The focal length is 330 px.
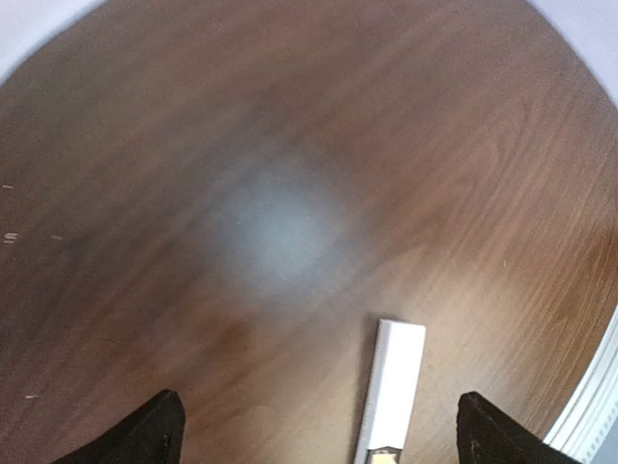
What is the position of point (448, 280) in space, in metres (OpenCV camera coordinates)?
(0.113, 0.039, 0.253)

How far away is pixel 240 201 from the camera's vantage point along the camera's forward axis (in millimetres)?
238

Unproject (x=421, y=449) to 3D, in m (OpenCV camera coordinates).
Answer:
(0.095, 0.184, 0.231)

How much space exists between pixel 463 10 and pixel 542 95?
0.439 ft

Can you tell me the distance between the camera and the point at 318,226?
9.59 inches

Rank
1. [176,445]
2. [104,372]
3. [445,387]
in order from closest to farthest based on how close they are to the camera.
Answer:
[176,445], [104,372], [445,387]

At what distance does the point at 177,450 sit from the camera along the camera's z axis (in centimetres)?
8.5

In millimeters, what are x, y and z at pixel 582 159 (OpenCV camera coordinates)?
(325, -90, 299)

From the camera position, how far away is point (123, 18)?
0.802 ft

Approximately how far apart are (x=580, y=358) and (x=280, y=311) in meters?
0.334

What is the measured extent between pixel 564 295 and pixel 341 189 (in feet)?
0.849

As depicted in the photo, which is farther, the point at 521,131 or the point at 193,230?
the point at 521,131

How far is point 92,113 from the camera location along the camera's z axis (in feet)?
0.755

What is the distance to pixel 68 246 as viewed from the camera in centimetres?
21.5

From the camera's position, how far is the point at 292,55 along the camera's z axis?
260 millimetres

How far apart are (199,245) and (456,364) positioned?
8.87 inches

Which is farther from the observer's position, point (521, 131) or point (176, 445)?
point (521, 131)

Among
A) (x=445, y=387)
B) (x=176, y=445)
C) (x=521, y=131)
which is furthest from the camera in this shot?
(x=521, y=131)

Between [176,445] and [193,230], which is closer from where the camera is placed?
[176,445]

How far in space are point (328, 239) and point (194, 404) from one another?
159mm

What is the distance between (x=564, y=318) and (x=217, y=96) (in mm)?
392

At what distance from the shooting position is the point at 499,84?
0.290m

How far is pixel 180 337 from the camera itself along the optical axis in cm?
21.9
